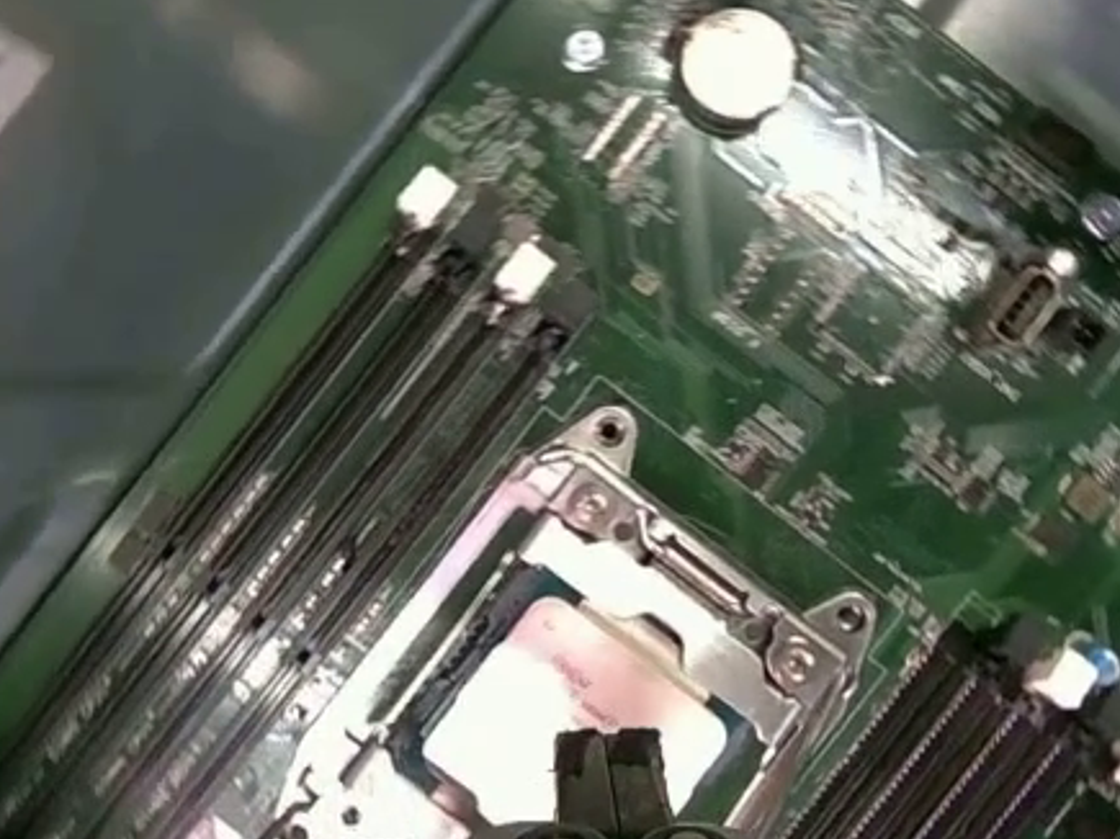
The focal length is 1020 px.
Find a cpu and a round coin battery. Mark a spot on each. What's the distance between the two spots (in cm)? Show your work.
Cpu: at (511, 691), depth ≈ 18.0 cm
Round coin battery: at (737, 63), depth ≈ 18.3 cm
Gap in the image plane ≈ 11.9 cm
Depth gap = 18.3 - 18.0 = 0.3 cm
Total distance = √(gap in the image plane² + depth gap²) = √(11.9² + 0.3²) = 11.9 cm
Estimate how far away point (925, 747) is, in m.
0.185
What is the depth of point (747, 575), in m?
0.187
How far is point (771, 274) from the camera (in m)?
0.189
